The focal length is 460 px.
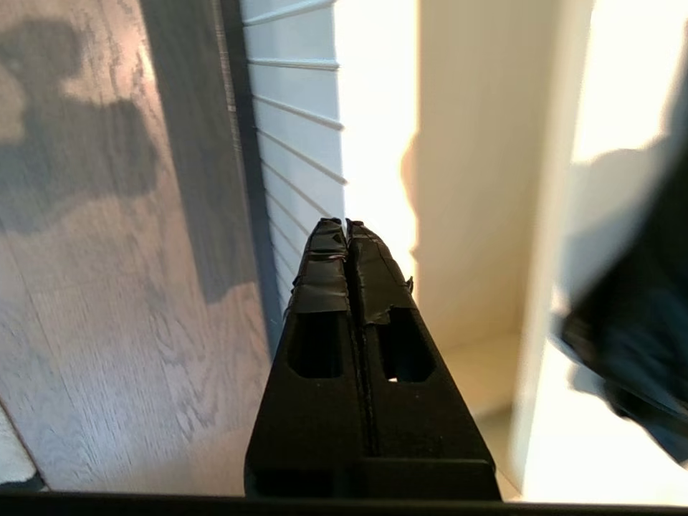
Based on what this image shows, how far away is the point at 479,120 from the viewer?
34.0 centimetres

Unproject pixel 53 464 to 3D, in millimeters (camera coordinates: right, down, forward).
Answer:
(-421, 299, 626)

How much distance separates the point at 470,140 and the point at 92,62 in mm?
405

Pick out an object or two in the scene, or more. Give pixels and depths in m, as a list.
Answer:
- umbrella [686, 286]: 0.219 m

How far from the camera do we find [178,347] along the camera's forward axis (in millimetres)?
637

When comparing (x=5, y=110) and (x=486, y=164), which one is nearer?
(x=486, y=164)

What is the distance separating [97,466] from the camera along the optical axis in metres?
0.66

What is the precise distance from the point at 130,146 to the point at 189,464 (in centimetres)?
51.2

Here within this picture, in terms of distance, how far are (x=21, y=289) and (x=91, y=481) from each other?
33.4cm

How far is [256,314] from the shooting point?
66.8 cm

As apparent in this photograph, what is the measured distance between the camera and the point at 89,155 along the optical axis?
50.4 cm

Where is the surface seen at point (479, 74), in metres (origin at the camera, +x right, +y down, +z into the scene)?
(0.092, -0.126, 0.325)

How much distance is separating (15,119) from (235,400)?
485mm

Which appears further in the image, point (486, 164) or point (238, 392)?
point (238, 392)

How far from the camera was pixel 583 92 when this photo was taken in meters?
0.21

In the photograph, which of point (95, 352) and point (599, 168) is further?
point (95, 352)

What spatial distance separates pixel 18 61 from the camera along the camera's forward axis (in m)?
0.45

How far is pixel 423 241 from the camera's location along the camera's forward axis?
1.202ft
